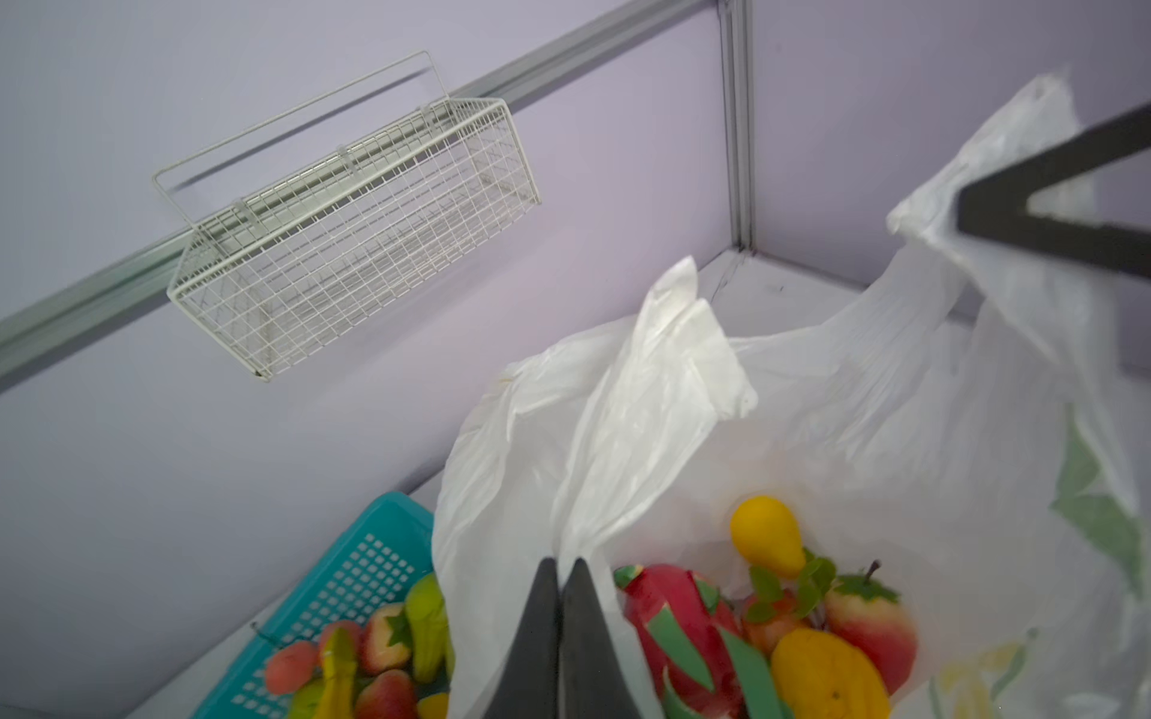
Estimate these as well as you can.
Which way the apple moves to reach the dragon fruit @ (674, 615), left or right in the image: left.
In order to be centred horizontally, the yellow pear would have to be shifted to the left.
